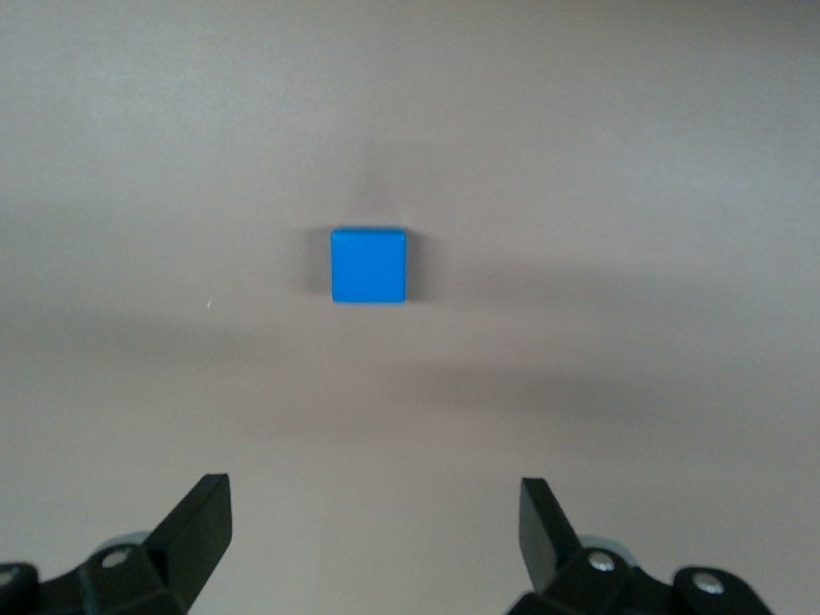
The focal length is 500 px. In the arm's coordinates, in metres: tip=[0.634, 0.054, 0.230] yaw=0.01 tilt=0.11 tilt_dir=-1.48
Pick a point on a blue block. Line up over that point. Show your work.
Blue block: pixel (368, 256)
Going straight down, the gripper lands at: (393, 319)
Gap right in the image: about -0.015 m
Gap up in the image: about 0.055 m
Image right, in the arm's axes = (cos(yaw), sin(yaw)) = (cos(0.01), sin(0.01)) = (1.000, 0.010)
Image up, in the arm's axes = (-sin(yaw), cos(yaw)) = (-0.010, 1.000)
Move = gap right * image right + gap up * image up = -0.015 * (1.000, 0.010) + 0.055 * (-0.010, 1.000) = (-0.016, 0.055) m
New position = tip + move = (0.634, 0.054) + (-0.016, 0.055) = (0.618, 0.109) m
Length of the move = sqrt((-0.016)^2 + 0.055^2) = 0.057 m
Lined up before the move (within 0.02 m)? 0.057 >= 0.02, so no
